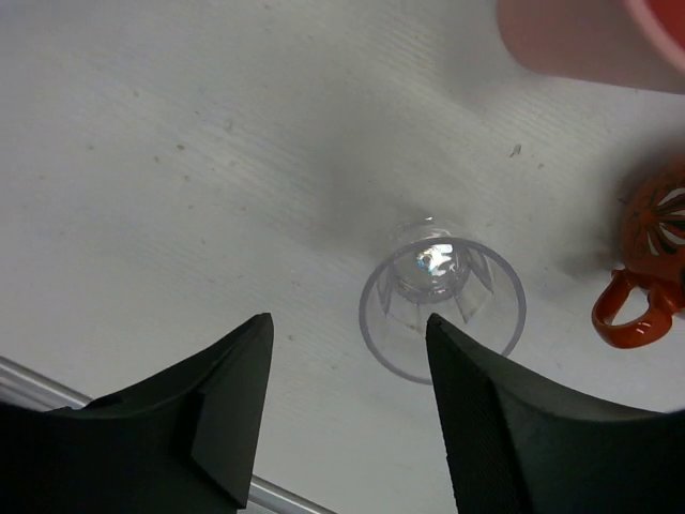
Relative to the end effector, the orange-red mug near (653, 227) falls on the right.
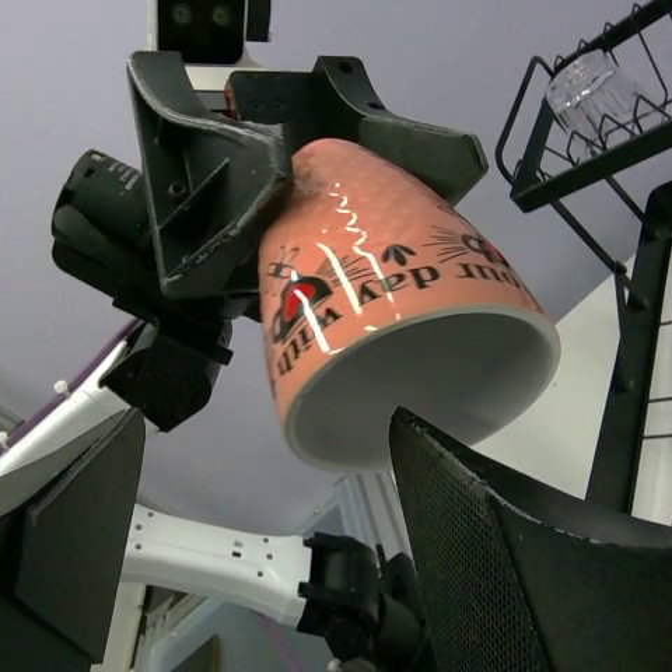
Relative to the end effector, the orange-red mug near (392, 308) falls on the right.
